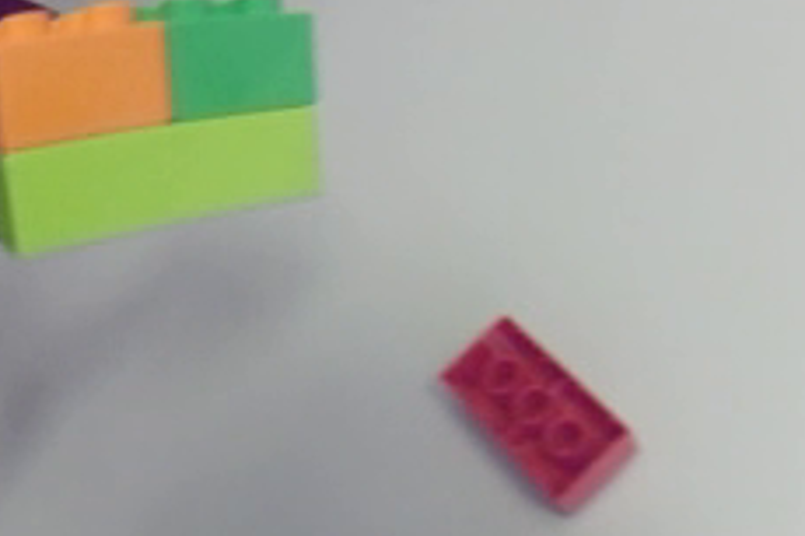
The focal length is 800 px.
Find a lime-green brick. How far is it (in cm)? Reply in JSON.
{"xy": [96, 187], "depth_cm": 13.0}
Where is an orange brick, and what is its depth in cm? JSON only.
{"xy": [64, 78], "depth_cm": 12.1}
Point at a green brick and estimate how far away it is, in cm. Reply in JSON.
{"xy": [243, 64], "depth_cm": 13.7}
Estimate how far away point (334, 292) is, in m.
0.335
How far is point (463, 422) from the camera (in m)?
0.280
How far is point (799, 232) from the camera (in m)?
0.238
